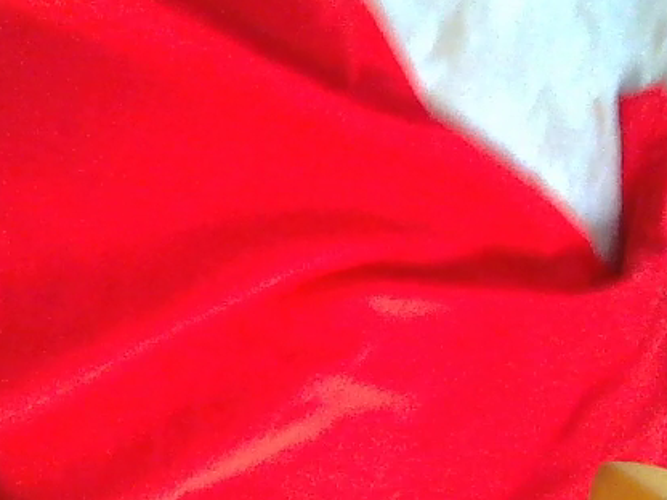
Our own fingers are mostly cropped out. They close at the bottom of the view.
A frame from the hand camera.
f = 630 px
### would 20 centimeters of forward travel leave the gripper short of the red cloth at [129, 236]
No.

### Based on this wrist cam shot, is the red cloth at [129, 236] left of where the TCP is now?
Yes.

